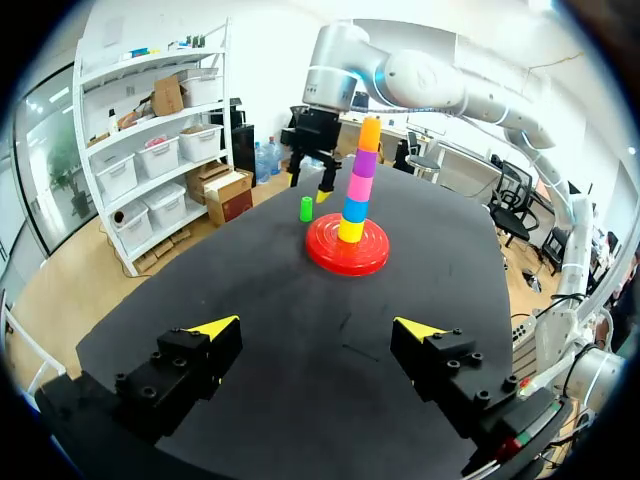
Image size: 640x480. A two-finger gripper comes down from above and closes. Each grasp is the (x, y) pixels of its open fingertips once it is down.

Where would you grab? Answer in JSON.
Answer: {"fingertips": [[292, 212], [318, 208]]}

